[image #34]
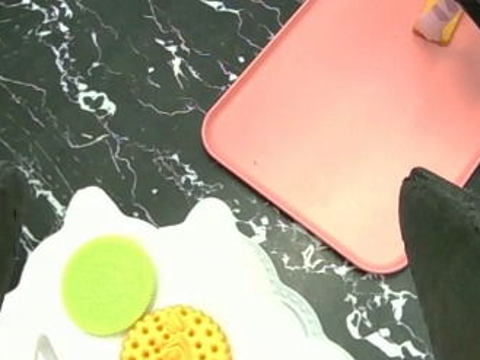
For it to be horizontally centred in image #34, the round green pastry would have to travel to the right.
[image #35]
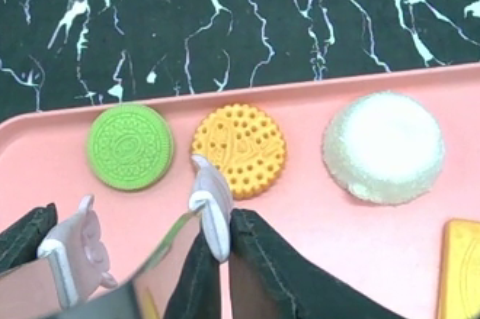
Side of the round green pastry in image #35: left.
